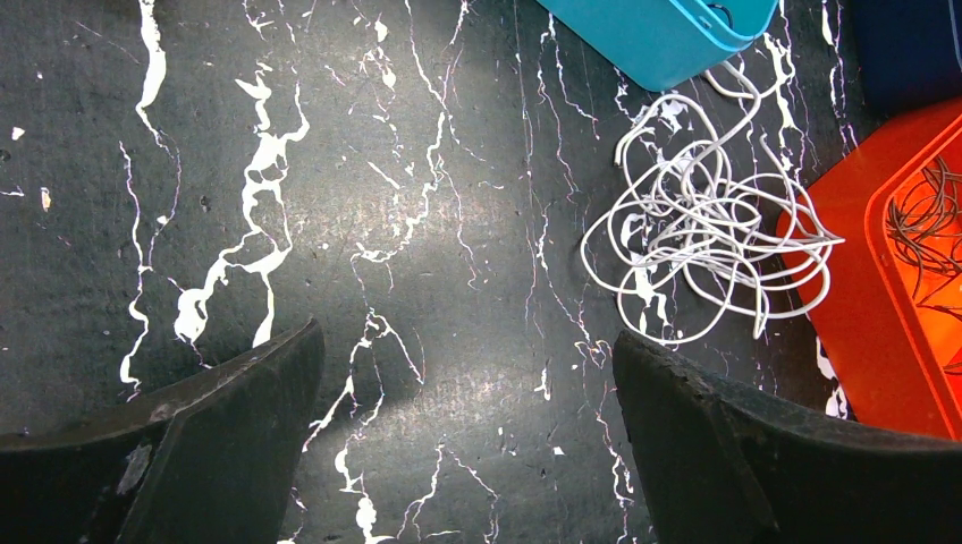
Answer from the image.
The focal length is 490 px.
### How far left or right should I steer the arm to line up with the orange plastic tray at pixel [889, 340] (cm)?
Right 24.4 cm

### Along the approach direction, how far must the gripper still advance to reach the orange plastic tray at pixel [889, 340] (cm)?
Around 6.9 cm

